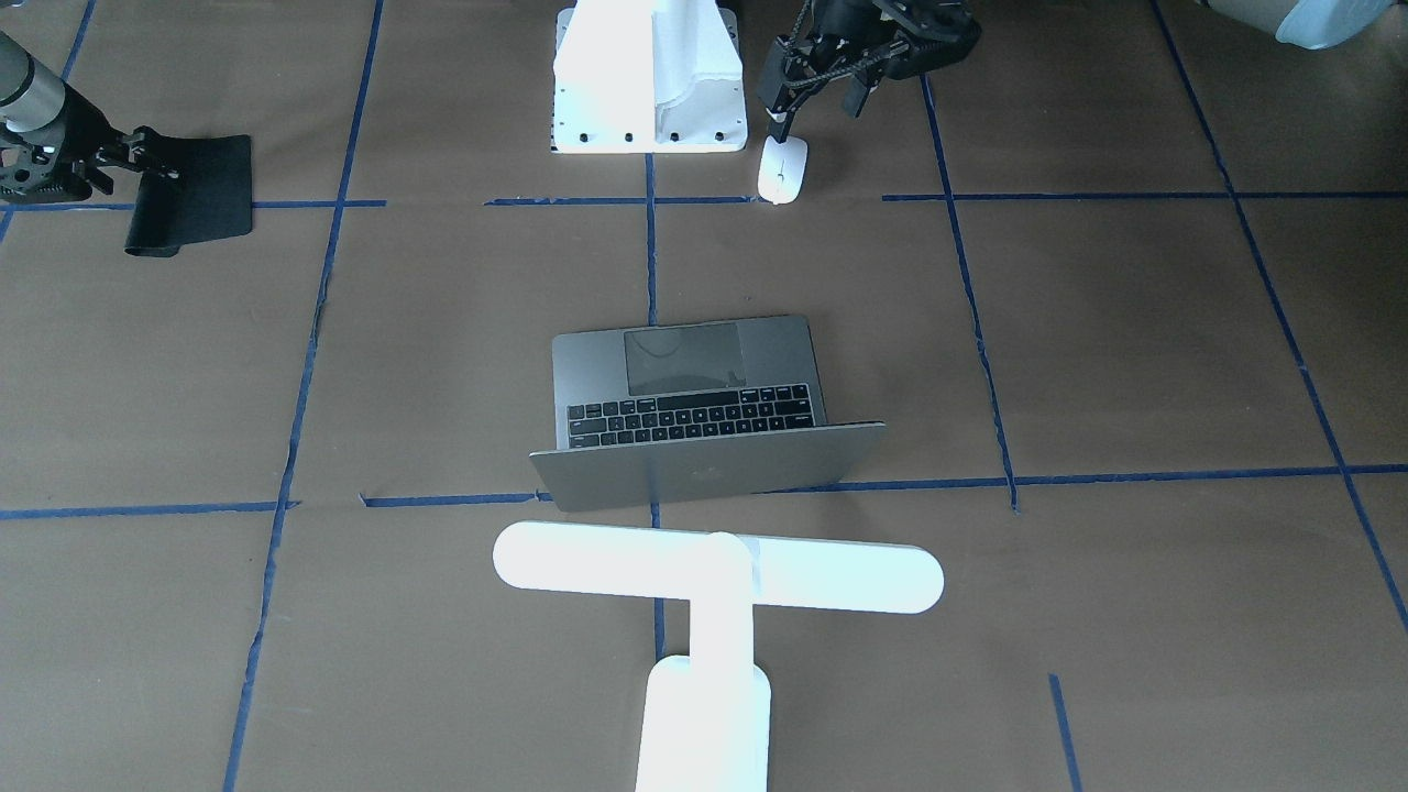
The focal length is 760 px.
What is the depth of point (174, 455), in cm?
82.5
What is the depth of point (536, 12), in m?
1.129
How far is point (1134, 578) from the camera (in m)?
0.816
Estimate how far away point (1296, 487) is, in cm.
87.8
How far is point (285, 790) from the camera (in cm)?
70.3
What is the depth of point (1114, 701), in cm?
76.7
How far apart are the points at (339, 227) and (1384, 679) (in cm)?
128.5
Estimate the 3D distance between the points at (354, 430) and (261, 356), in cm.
15.4
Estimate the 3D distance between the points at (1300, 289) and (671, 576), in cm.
98.0
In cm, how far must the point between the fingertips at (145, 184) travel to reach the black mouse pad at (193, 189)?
5.0
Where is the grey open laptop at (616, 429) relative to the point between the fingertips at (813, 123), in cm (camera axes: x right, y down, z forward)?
-20.4, 29.8, 12.2
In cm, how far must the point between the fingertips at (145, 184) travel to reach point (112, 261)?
10.6
